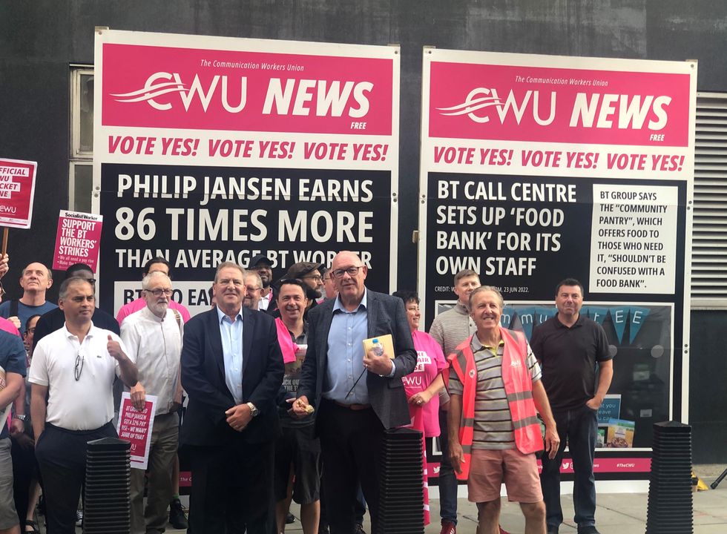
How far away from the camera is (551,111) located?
9.09m

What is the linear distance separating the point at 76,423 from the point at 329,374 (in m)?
1.74

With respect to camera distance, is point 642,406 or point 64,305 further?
point 642,406

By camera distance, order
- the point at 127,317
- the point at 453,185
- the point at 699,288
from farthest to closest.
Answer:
1. the point at 699,288
2. the point at 453,185
3. the point at 127,317

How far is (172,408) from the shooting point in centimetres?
764

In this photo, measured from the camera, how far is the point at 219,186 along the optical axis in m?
8.50

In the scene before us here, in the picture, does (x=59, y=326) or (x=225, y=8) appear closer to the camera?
(x=59, y=326)

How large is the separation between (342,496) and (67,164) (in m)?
5.30

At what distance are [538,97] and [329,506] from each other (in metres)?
4.75

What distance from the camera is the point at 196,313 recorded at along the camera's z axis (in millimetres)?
8492

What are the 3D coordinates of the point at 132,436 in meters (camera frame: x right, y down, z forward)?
(-1.81, 1.33, 7.13)

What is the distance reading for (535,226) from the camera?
9125 millimetres

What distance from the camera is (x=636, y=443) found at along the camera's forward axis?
9242 millimetres

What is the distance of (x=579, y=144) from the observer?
9.14 meters

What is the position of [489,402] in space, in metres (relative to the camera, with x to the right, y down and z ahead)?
(0.87, 0.94, 6.31)

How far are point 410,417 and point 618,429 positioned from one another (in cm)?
346

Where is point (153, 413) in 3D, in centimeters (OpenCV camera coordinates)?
(-165, 115, 714)

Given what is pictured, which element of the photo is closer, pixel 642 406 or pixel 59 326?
pixel 59 326

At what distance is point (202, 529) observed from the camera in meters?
6.38

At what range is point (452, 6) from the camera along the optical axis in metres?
10.3

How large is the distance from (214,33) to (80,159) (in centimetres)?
199

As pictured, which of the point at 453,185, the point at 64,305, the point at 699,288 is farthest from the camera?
the point at 699,288

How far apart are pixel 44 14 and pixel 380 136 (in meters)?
3.92
